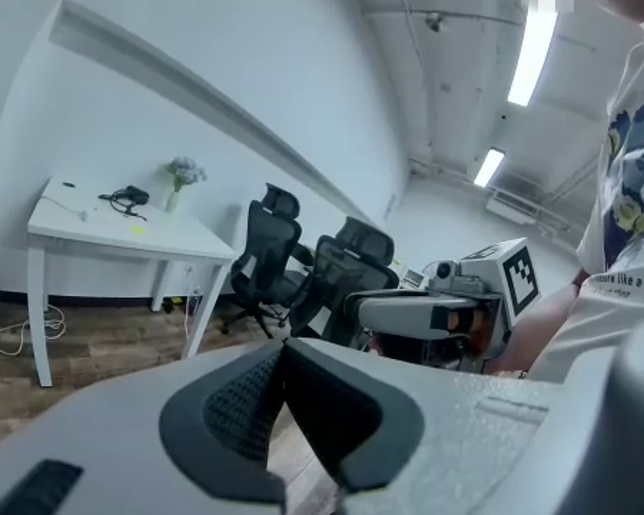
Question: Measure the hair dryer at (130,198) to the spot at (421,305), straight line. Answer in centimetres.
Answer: 127.4 cm.

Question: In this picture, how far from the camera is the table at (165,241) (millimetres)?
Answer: 680 mm.

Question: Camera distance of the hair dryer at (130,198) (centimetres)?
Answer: 81.8 cm.

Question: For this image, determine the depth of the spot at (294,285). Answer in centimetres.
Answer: 173.6 cm.

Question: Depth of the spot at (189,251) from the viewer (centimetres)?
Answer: 74.9 cm.

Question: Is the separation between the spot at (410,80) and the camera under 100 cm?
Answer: No.

